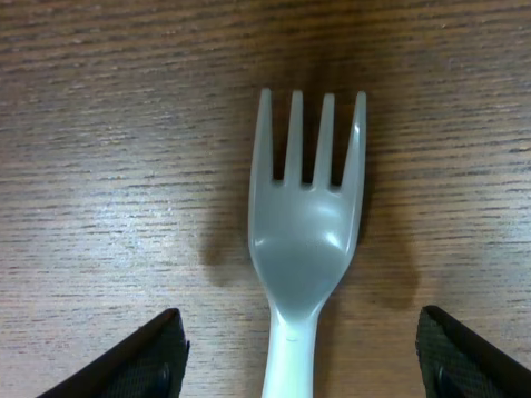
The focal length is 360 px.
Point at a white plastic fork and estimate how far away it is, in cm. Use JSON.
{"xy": [305, 215], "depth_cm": 7.9}
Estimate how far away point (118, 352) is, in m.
0.069
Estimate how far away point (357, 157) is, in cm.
7.5
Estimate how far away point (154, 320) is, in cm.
8.4
